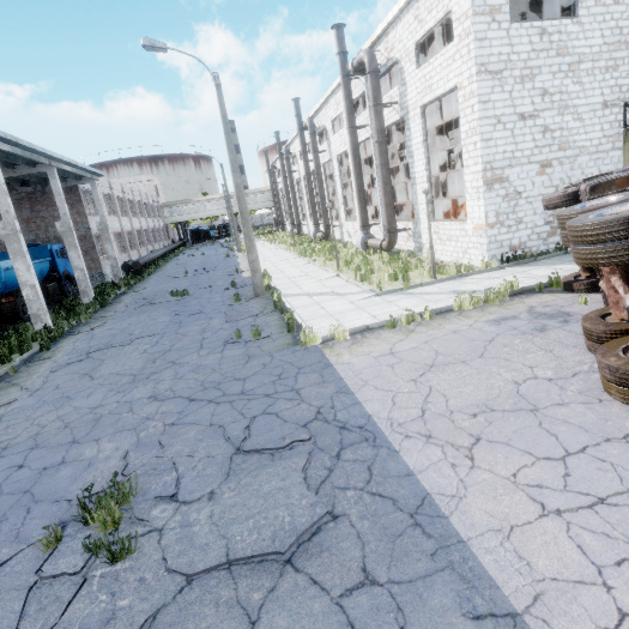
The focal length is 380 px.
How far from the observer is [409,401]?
6487 mm

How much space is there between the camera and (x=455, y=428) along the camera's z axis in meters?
5.59

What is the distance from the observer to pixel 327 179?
1337 inches

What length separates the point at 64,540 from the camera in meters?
4.78

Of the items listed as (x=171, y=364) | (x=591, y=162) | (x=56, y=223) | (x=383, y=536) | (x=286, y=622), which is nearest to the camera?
(x=286, y=622)

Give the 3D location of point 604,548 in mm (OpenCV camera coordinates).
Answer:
(2637, 2111, 3563)

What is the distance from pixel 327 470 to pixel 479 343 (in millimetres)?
4767

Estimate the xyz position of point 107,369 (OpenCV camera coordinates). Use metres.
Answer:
(-5.68, 1.48, 10.71)

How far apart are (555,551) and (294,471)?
2962 millimetres

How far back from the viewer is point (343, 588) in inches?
144

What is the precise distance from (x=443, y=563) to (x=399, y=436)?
2020mm

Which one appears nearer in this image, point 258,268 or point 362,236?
point 258,268

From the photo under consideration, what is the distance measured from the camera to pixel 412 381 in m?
7.13

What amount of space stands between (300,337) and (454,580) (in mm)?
7468

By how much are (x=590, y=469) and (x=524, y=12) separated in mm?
21624

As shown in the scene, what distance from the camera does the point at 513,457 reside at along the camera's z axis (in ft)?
15.9

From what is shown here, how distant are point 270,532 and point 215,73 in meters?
15.8

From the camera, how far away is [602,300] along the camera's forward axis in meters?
9.46

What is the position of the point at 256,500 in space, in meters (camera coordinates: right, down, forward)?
(-0.70, 2.27, 4.86)

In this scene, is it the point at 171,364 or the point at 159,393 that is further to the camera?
the point at 171,364

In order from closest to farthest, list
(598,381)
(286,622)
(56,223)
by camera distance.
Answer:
(286,622) → (598,381) → (56,223)

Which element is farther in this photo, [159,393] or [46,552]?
[159,393]

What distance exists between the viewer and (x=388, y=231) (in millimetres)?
20045
